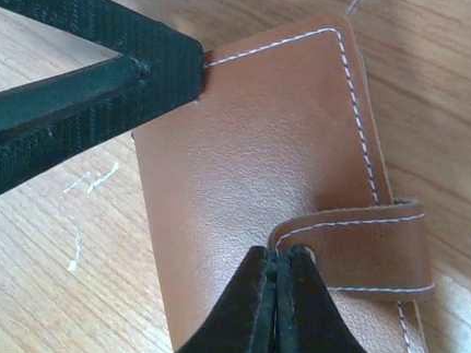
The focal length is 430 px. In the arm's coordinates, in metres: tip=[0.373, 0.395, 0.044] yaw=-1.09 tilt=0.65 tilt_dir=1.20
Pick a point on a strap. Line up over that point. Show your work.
Strap: at (363, 245)
Spot straight below the gripper: (327, 231)
Offset right in the image ≈ 0.016 m
Offset up in the image ≈ 0.004 m
Image right, in the arm's axes = (cos(yaw), sin(yaw)) = (cos(-1.09), sin(-1.09)) = (0.462, -0.887)
Image up, in the arm's axes = (-sin(yaw), cos(yaw)) = (0.887, 0.462)
Move = offset right × image right + offset up × image up = 0.016 × (0.462, -0.887) + 0.004 × (0.887, 0.462) = (0.011, -0.012) m
New position = tip + move = (0.373, 0.395) + (0.011, -0.012) = (0.384, 0.383) m
Length of the move = √(0.011² + (-0.012)²) = 0.016 m
Already lined up (within 0.02 m)? 0.016 < 0.02, so yes
